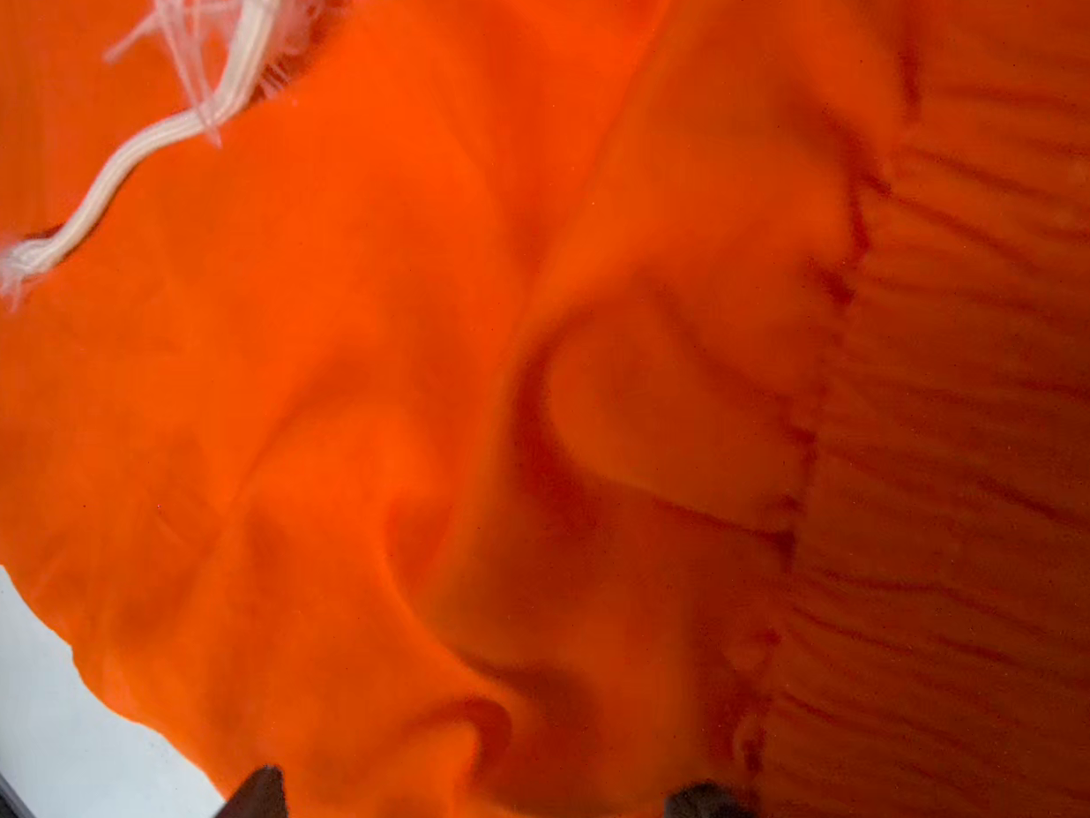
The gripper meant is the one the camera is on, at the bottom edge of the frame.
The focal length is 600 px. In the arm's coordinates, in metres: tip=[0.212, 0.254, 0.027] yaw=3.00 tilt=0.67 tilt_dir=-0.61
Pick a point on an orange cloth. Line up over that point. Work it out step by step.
Orange cloth: at (908, 211)
Where the gripper would land: (532, 734)
Offset right in the image ≈ 0.048 m
Offset up in the image ≈ 0.081 m
Image right, in the arm's axes = (cos(yaw), sin(yaw)) = (cos(3.00), sin(3.00)) = (-0.990, 0.141)
Image up, in the arm's axes = (-sin(yaw), cos(yaw)) = (-0.141, -0.990)
Move = offset right × image right + offset up × image up = 0.048 × (-0.990, 0.141) + 0.081 × (-0.141, -0.990) = (-0.059, -0.073) m
New position = tip + move = (0.212, 0.254) + (-0.059, -0.073) = (0.153, 0.181) m
Distance to move = √((-0.059)² + (-0.073)²) = 0.094 m
Lined up before the move (within 0.02 m)? 0.094 ≥ 0.02, so no
